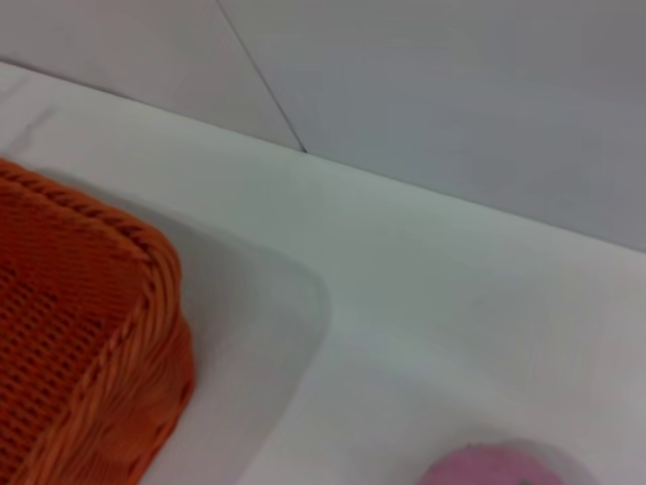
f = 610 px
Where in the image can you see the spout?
I don't see the spout anywhere in the frame.
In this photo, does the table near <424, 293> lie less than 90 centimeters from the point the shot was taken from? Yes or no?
yes
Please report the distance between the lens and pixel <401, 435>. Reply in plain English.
37.7 centimeters from the camera.
